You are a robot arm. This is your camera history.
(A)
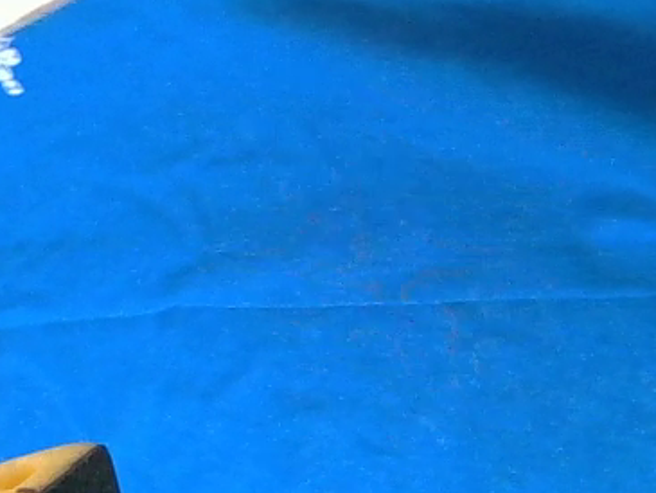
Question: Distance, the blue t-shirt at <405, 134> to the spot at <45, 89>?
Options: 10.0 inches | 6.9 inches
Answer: 6.9 inches

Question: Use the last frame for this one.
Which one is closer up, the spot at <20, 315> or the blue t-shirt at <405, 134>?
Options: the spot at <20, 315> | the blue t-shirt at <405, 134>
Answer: the blue t-shirt at <405, 134>

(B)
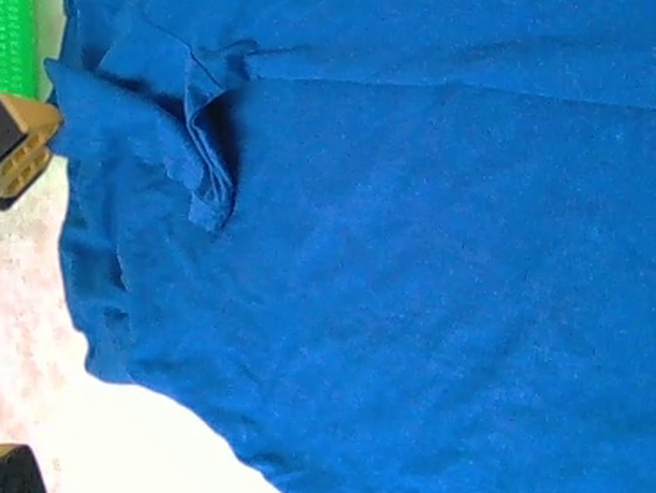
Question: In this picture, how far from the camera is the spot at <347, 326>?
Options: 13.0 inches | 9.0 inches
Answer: 13.0 inches

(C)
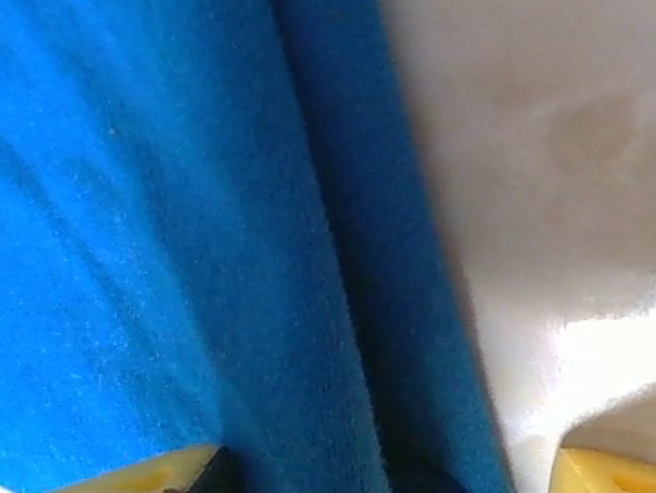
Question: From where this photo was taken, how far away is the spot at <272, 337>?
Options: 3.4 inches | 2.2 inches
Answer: 3.4 inches

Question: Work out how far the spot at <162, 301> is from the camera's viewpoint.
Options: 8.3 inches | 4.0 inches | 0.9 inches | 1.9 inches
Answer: 4.0 inches

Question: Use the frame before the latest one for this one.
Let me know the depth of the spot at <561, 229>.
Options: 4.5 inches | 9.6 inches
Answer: 9.6 inches

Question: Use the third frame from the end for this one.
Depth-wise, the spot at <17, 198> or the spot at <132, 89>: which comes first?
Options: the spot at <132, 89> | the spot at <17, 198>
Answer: the spot at <132, 89>

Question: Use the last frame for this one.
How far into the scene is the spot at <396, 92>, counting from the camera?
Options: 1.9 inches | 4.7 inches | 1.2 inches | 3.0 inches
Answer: 3.0 inches

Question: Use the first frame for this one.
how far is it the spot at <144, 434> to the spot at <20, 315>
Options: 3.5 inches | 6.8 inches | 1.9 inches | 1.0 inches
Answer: 3.5 inches

